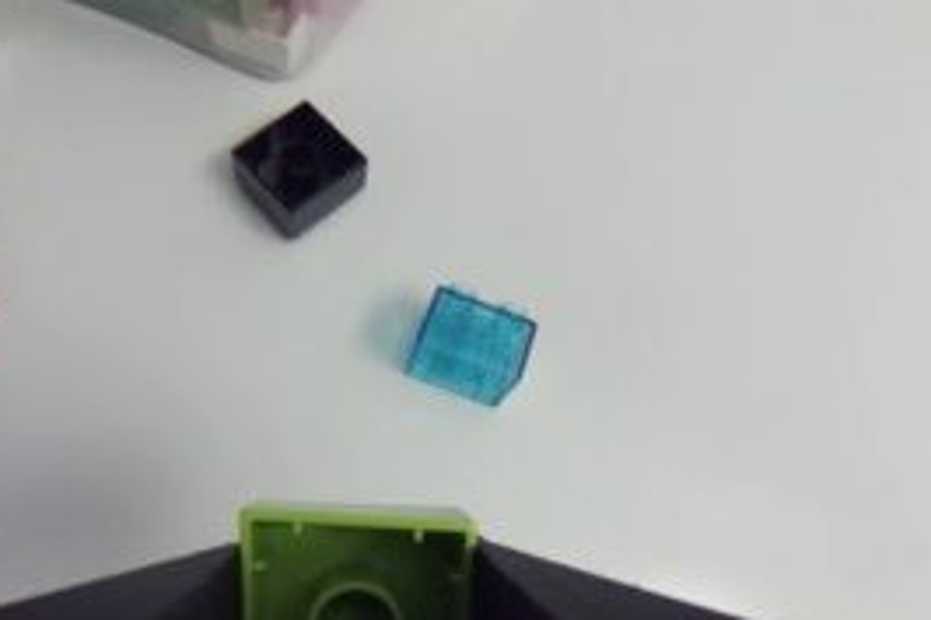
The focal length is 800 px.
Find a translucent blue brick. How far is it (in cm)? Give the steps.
Position in the image: (474, 341)
Opposite edges: (423, 328), (524, 367)
Size in the image = sqrt((524 - 423)^2 + (367 - 328)^2) = 108 px
Real size ≈ 3.1 cm
Depth = focal length * real size / size in the image = 800 * 3.1 / 108 = 23.0 cm
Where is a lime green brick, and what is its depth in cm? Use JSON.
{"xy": [355, 569], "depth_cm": 9.8}
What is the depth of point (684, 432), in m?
0.249
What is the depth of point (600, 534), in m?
0.238
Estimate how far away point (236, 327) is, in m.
0.252
